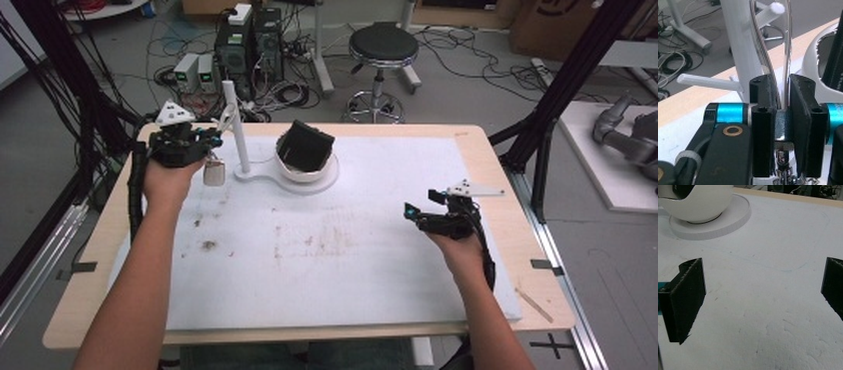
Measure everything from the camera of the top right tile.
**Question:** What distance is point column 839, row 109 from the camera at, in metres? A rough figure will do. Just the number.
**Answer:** 0.09

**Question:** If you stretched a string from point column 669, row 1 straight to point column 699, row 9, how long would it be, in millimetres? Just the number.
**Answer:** 476

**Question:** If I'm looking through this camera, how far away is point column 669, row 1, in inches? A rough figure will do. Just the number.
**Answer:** 64

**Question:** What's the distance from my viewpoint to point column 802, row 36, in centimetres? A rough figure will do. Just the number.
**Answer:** 49

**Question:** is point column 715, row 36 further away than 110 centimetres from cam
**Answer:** yes

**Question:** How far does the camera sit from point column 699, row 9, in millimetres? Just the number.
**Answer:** 2074

